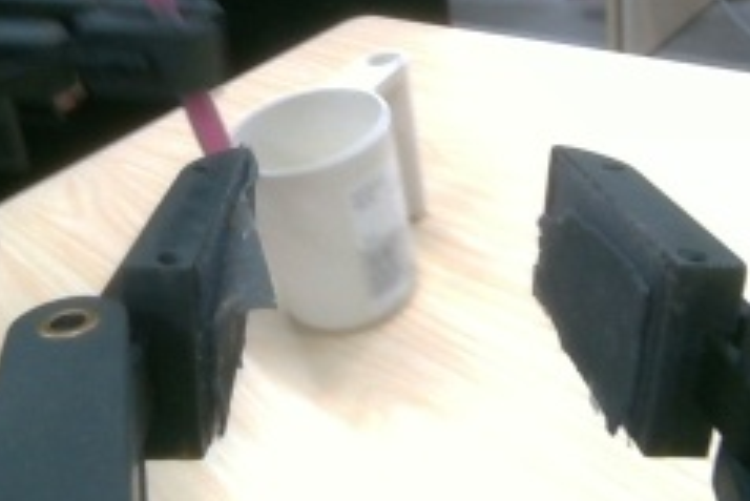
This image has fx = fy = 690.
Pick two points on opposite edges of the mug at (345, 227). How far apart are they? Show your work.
True size ≈ 11.6 cm
Opposite edges: (310, 89), (371, 324)
Apparent size = √((371 − 310)² + (324 − 89)²) = 243 px
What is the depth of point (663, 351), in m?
0.072
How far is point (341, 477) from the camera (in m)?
0.264
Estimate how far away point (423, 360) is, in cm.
30.4
